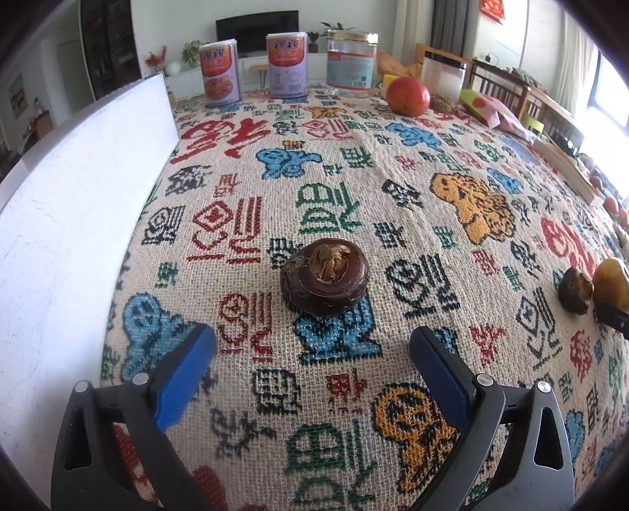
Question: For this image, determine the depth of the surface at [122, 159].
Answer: ~134 mm.

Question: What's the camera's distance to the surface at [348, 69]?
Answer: ~307 mm.

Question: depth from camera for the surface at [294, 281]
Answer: ~113 mm.

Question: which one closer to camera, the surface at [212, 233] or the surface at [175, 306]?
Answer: The surface at [175, 306].

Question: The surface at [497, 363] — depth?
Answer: ~99 mm.

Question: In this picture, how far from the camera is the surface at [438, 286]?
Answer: ~131 mm.

